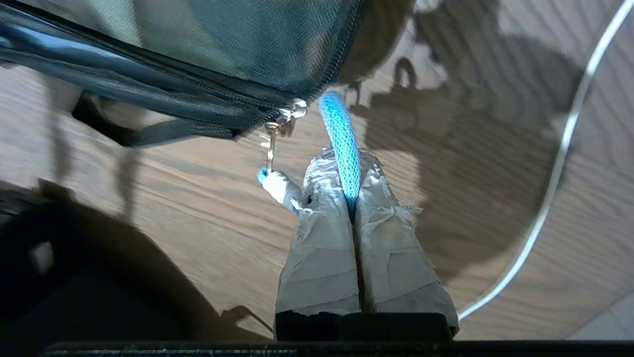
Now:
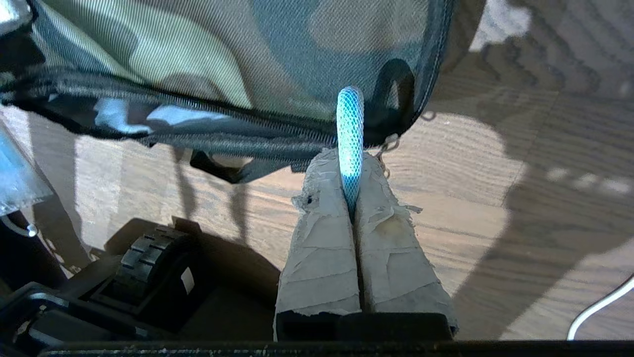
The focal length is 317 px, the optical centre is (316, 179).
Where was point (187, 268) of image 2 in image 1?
[47, 243]
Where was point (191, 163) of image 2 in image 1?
[74, 115]
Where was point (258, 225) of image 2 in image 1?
[148, 201]
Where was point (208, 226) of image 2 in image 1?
[86, 195]
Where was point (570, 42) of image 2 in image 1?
[479, 61]
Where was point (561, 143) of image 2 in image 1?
[460, 155]
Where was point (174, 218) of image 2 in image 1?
[41, 181]
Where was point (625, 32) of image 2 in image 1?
[520, 63]
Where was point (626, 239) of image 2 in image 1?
[496, 251]
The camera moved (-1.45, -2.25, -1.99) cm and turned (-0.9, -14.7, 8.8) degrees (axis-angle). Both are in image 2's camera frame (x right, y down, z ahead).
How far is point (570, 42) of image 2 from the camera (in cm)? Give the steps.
Same point in image 1: (479, 61)
Lens distortion: small
Corrected for the turn = (479, 61) rotated by (0.9, 14.7, -8.8) degrees = (575, -2)
Shift in y = -2 - 42 = -44 px
Pixels from centre = -2 - 179 = -181 px
Depth = (focal length * move down - pixels from centre * move ahead) / shift = (317 * (-2.25) - (-181) * (-1.99)) / (-44) = (-713.25 - 360.19) / (-44) = -1073.44 / (-44) = 24.4 cm
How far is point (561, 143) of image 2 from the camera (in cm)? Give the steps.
Same point in image 1: (460, 155)
Lens distortion: small
Corrected for the turn = (460, 155) rotated by (0.9, 14.7, -8.8) degrees = (567, 113)
Shift in y = 113 - 143 = -30 px
Pixels from centre = 113 - 179 = -66 px
Depth = (focal length * move down - pixels from centre * move ahead) / shift = (317 * (-2.25) - (-66) * (-1.99)) / (-30) = (-713.25 - 131.34) / (-30) = -844.59 / (-30) = 28.2 cm
